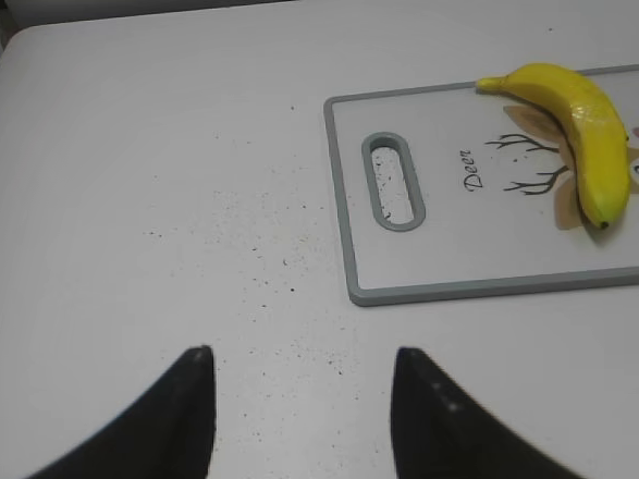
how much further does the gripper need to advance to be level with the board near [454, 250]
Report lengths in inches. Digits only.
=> 10.4
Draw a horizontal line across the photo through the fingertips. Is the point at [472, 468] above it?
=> no
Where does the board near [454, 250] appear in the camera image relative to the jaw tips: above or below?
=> above
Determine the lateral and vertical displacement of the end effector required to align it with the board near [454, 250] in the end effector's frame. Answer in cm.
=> right 11.3; down 6.7
